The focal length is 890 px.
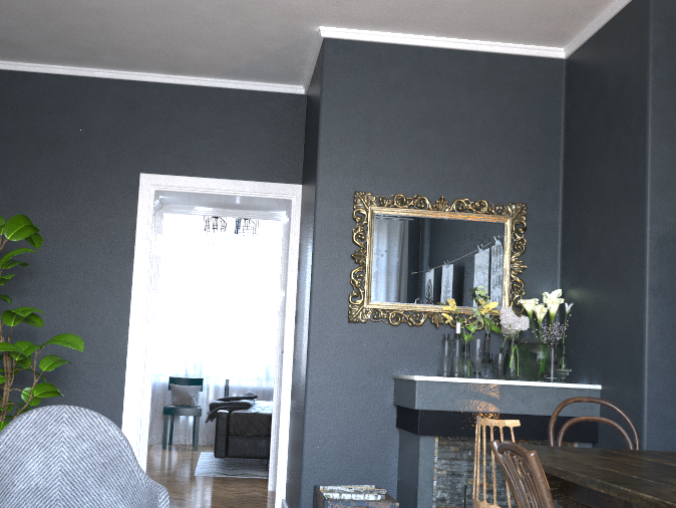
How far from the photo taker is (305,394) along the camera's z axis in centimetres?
509

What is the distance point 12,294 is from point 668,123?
168 inches

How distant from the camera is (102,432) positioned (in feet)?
9.96

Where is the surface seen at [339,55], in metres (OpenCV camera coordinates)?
(0.01, -1.18, 5.35)

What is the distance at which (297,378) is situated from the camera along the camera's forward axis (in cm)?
568

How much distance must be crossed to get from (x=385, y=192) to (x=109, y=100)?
89.0 inches

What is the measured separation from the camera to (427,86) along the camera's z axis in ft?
17.7

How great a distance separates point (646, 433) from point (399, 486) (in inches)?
57.5

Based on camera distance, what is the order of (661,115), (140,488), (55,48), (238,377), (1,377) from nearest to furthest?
1. (140,488)
2. (661,115)
3. (1,377)
4. (55,48)
5. (238,377)

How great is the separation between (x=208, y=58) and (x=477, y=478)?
3864 millimetres

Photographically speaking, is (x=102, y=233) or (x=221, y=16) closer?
(x=221, y=16)

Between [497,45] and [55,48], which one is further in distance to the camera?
[55,48]

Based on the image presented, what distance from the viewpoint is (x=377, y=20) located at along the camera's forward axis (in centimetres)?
519

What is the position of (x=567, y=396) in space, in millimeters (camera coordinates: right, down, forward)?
(1198, 743, 4650)

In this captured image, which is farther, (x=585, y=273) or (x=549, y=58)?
(x=549, y=58)

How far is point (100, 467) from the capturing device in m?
3.01

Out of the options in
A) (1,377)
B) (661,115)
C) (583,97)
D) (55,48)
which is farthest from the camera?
(55,48)

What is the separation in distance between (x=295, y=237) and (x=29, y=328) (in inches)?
76.0

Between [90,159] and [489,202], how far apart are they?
2.80 m

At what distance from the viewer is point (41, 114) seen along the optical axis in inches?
245

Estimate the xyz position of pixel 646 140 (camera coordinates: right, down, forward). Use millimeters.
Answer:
(1497, -551, 4363)

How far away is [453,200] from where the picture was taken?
5333mm

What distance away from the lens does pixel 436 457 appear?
15.0 ft
